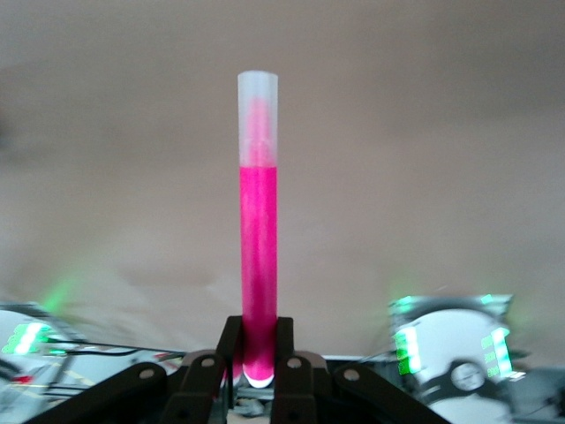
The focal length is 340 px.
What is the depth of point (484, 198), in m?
0.42
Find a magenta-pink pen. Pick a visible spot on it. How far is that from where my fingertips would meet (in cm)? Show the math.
Where the fingertips would meet: at (262, 337), depth ≈ 16.4 cm
Magenta-pink pen: at (256, 84), depth ≈ 12.2 cm
Ahead = object depth − fingertip depth = 12.2 − 16.4 = -4.2 cm
Right of the fingertips ≈ 0.1 cm
Down from the fingertips ≈ -10.6 cm
Distance = √(ahead² + right² + down²) = √((-4.2)² + 0.1² + (-10.6)²) = 11.4 cm
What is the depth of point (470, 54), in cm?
30.4
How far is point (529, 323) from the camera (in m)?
0.60
